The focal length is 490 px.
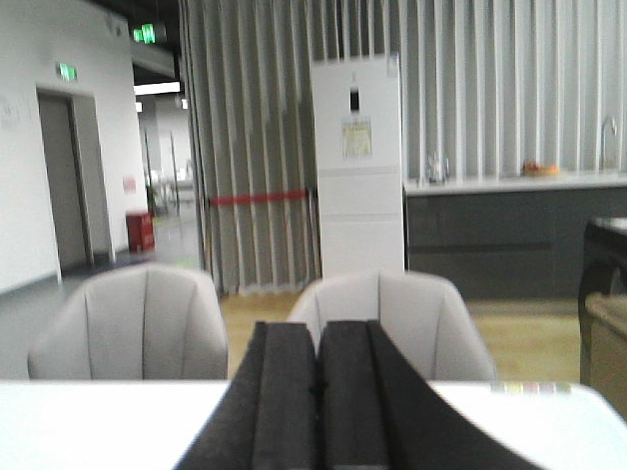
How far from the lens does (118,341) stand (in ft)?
4.177

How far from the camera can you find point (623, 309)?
59.44 inches

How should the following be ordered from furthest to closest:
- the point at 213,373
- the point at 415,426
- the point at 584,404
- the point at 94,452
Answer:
the point at 213,373 > the point at 584,404 > the point at 94,452 > the point at 415,426

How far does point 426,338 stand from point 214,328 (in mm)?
495

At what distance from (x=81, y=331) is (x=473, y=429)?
4.385 ft

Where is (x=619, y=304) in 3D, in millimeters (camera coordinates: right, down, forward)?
(943, 215, 1543)

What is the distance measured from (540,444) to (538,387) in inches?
7.19

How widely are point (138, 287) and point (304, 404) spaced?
4.273 feet

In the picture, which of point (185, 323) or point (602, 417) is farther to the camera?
point (185, 323)

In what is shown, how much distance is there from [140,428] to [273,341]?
2.722 ft

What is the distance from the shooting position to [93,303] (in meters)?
1.265

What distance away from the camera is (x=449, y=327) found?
3.363 ft

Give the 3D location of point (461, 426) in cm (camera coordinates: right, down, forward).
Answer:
(2.2, 2.9, 7.6)

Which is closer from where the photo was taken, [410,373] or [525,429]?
[410,373]

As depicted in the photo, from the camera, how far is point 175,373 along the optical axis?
1246mm

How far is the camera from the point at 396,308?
109.4 cm

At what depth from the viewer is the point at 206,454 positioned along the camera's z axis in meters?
0.072

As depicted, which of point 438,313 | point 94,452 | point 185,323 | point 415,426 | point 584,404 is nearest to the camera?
point 415,426

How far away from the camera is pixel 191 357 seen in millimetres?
1217

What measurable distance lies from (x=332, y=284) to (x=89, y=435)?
565 mm

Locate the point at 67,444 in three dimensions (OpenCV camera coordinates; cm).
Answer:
(-39.2, 33.4, 79.4)

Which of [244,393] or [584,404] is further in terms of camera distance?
[584,404]

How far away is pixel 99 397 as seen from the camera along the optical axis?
3.071 feet
